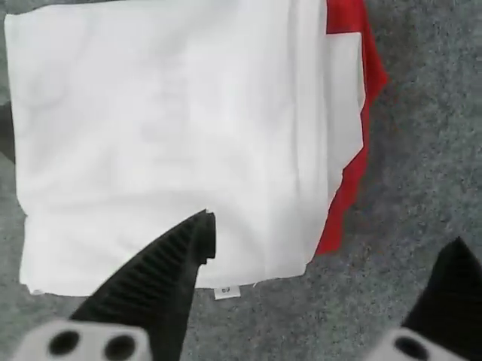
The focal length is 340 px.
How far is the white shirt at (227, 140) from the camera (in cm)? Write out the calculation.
Actual size ~ 17.4 cm
Edge pixels: (15, 152), (361, 134)
Size in pixels = sqrt((361 - 15)**2 + (152 - 134)**2) = 346 px
Distance from the camera = focal length * actual size / size in pixels = 340 * 17.4 / 346 = 17.1 cm
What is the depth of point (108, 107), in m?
0.170
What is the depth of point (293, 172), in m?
0.157
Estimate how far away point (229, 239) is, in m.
0.164
